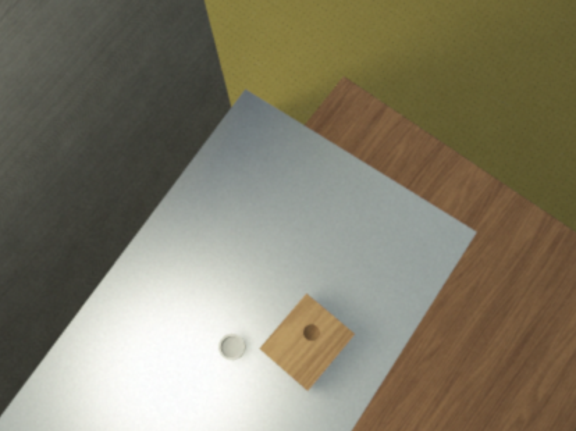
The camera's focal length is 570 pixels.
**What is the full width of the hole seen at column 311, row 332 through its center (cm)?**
2.2 cm

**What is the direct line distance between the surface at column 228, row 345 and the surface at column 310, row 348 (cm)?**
13.0 cm

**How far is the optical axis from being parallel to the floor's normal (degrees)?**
17°

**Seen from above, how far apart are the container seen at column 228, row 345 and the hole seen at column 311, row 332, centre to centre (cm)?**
11.2 cm

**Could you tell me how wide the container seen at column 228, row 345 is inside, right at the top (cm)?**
3.0 cm

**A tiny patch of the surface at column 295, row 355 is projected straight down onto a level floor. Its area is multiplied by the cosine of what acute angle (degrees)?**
0°

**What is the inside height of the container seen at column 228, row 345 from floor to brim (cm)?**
1.2 cm

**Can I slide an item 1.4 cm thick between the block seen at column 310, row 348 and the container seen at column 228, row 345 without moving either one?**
Yes

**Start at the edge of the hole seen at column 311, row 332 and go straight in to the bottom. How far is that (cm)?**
1.5 cm

